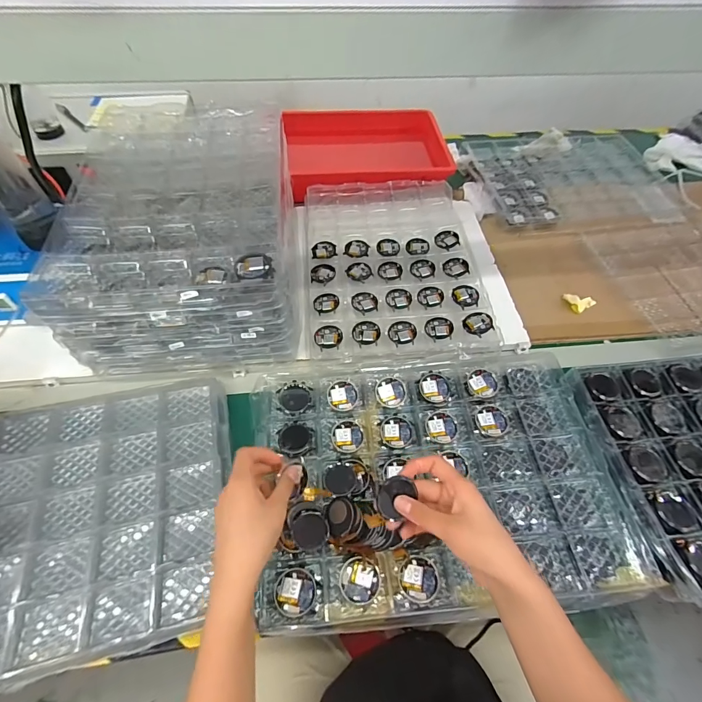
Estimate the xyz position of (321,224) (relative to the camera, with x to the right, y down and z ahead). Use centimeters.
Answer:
(-6.1, -25.7, 74.9)

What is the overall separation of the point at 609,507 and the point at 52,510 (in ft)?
2.222

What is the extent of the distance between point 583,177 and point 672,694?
4.276ft

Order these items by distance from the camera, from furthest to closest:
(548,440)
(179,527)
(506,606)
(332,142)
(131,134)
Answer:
(332,142) > (131,134) > (548,440) > (179,527) > (506,606)

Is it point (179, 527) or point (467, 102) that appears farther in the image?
point (467, 102)

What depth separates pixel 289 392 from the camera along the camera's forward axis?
51.6cm

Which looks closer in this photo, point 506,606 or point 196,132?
point 506,606

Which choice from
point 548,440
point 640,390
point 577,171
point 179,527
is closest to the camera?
point 179,527

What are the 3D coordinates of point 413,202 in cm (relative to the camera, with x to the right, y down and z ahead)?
(13.3, -31.5, 78.2)

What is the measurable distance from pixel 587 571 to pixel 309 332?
45.9 centimetres

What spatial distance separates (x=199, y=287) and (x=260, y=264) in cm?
7.8

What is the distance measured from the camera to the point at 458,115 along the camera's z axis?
2043mm

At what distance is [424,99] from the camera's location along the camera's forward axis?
2.042m

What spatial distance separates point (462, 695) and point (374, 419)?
1.177ft

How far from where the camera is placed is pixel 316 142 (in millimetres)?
1097

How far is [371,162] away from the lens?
1.090 meters

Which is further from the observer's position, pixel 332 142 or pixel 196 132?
pixel 332 142

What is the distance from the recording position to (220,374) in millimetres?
563

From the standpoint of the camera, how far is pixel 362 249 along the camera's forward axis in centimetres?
69.4

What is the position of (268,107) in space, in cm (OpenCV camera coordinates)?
(-15.5, -45.3, 68.7)

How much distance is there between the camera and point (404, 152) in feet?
3.407

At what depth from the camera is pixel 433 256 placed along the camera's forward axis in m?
0.685

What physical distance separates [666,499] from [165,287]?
27.22 inches
